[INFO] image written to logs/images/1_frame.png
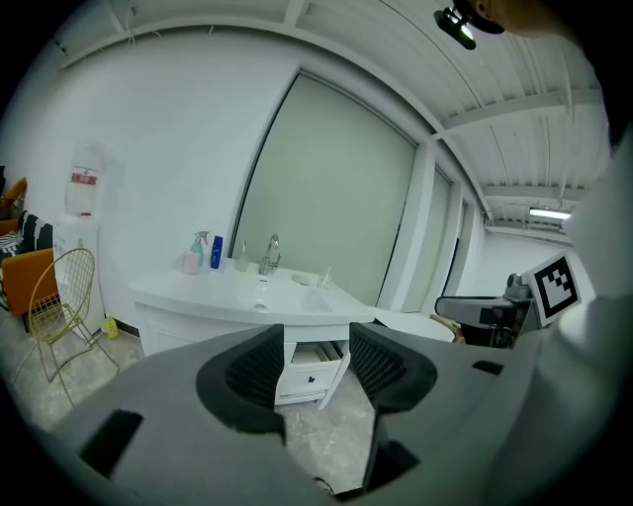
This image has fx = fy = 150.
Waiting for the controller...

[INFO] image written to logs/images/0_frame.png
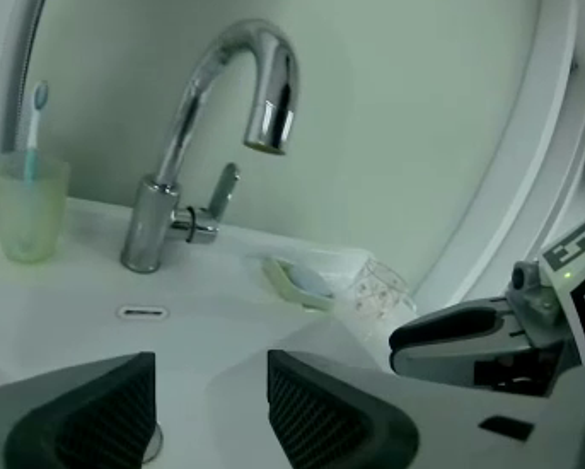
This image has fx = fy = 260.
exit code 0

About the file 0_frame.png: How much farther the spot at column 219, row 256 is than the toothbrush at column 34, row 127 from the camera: 0.205 m.
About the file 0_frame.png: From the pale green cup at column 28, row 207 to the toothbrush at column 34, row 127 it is 0.093 m.
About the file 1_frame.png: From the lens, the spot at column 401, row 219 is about 1.548 m away.
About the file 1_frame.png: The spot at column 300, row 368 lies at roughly 0.593 m from the camera.
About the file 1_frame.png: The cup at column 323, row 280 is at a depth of 0.957 m.
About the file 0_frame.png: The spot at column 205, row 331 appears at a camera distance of 0.270 m.
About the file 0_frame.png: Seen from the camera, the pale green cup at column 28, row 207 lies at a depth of 0.144 m.
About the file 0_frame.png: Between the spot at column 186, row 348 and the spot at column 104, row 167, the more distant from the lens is the spot at column 104, row 167.
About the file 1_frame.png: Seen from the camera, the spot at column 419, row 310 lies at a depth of 1.972 m.
